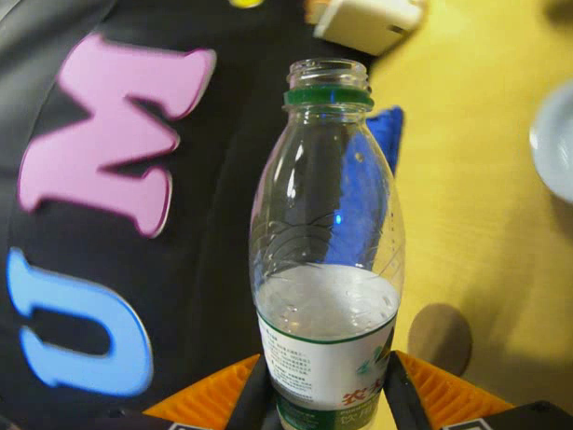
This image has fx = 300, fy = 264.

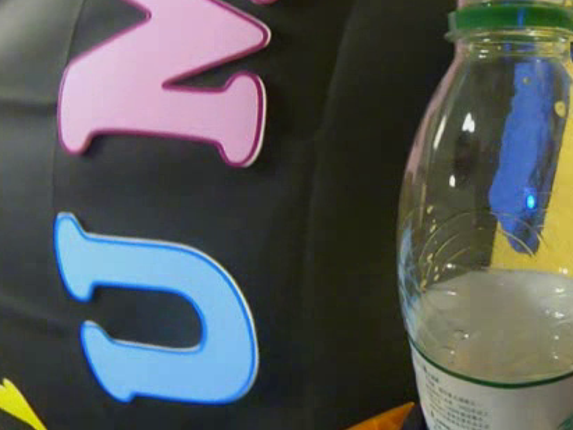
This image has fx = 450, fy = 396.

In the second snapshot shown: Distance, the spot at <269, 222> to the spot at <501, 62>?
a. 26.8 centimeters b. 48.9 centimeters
b
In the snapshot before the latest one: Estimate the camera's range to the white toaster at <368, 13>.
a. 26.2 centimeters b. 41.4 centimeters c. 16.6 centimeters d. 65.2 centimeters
b
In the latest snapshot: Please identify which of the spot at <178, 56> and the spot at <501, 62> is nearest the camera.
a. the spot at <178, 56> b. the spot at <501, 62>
b
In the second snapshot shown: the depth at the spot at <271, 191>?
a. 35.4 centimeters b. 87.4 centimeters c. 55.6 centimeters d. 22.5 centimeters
c
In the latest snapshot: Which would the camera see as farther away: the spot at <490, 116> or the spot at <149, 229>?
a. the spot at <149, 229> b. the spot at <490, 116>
a
